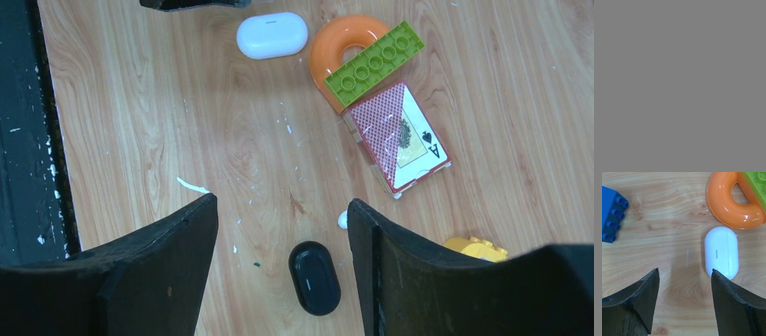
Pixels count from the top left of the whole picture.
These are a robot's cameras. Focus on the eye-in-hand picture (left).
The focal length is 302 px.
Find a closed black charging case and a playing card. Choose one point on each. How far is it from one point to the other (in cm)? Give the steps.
Closed black charging case: pixel (314, 277), depth ≈ 26.3 cm
Playing card: pixel (399, 137), depth ≈ 27.7 cm
Difference across the image ≈ 14.7 cm
Depth difference = 27.7 - 26.3 = 1.4 cm
Distance = sqrt(difference across the image^2 + depth difference^2) = sqrt(14.7^2 + 1.4^2) = 14.8 cm
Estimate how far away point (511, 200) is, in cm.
30.2
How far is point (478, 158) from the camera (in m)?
0.303
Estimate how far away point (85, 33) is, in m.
0.286
